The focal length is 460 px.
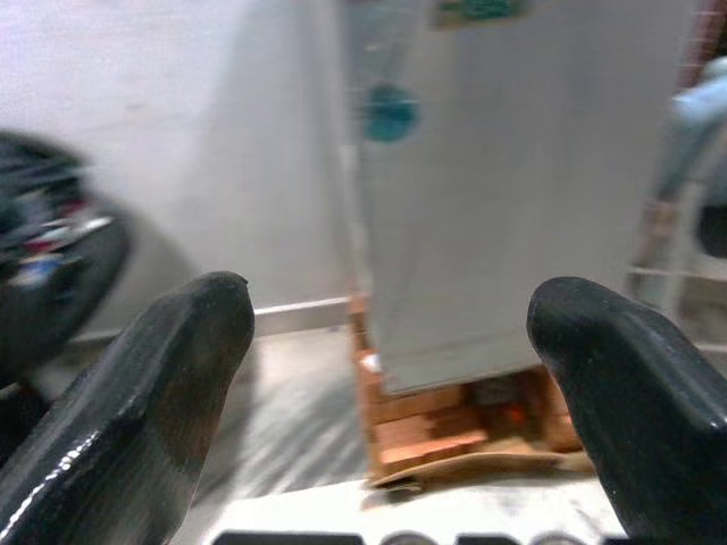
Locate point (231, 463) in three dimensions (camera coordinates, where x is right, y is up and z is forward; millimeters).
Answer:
(-284, -400, 963)

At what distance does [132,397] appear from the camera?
6.1cm

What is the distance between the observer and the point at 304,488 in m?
0.91

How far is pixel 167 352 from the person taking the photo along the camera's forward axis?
0.220ft

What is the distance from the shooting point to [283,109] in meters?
0.99

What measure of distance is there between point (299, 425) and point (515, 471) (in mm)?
458

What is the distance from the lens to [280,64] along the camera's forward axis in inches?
37.17

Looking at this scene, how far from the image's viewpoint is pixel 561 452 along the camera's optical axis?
0.88 m

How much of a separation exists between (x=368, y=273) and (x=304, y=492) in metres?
0.49

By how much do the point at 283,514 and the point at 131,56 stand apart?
3.050ft

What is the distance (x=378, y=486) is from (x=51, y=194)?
0.82 m

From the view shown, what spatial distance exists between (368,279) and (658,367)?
2.136 ft

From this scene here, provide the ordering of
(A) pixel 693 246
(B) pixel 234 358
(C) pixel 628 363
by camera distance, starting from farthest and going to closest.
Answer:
1. (A) pixel 693 246
2. (B) pixel 234 358
3. (C) pixel 628 363

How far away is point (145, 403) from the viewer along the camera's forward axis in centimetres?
6.1

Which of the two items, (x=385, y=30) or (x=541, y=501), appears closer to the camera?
(x=385, y=30)

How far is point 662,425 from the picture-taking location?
0.06m

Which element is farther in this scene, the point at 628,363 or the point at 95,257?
the point at 95,257

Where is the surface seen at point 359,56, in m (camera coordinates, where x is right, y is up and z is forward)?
(-0.009, 0.245, 0.524)

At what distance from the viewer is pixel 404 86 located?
0.55m

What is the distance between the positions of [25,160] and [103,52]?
25.3 centimetres

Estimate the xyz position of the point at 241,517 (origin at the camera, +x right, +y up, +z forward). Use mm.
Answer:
(-238, -463, 871)

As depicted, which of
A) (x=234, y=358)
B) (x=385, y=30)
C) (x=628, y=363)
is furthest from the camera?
(x=385, y=30)

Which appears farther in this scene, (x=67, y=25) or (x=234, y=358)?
(x=67, y=25)
